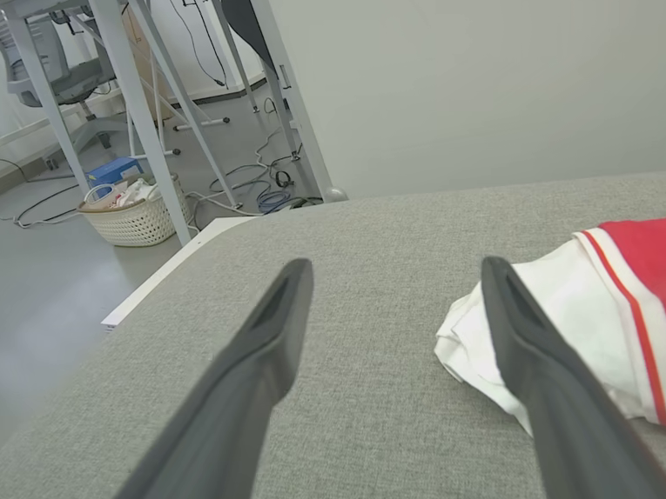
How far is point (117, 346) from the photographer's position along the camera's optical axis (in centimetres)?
34.0

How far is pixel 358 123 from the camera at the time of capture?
2.079 ft

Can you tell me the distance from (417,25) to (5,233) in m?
2.108

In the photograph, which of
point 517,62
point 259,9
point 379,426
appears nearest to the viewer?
point 379,426

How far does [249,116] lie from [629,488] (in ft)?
8.432

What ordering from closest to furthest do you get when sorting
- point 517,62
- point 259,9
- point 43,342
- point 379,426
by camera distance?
point 379,426 → point 517,62 → point 259,9 → point 43,342

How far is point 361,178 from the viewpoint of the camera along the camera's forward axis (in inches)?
27.37

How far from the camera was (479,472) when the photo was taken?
16.4 centimetres

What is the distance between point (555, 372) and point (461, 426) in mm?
129

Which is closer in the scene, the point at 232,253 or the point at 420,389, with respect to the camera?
the point at 420,389

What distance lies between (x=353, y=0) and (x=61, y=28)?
7.506 feet

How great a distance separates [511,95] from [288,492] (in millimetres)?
507

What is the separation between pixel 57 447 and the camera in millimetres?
265

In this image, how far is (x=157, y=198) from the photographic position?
1.294m

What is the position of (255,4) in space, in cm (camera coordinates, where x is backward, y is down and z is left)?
(-58.9, -33.9, 10.6)

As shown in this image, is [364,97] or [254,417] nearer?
[254,417]

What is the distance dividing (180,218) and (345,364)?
100.5 cm

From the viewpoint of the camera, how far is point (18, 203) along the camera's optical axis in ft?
7.585

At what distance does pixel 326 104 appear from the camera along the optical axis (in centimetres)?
63.8

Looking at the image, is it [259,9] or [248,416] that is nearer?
[248,416]

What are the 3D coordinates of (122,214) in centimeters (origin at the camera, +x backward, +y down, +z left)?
(-129.7, -10.4, 60.9)

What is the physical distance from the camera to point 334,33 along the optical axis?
0.565 meters

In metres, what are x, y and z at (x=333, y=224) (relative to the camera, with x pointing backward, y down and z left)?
(-0.382, -0.022, -0.001)
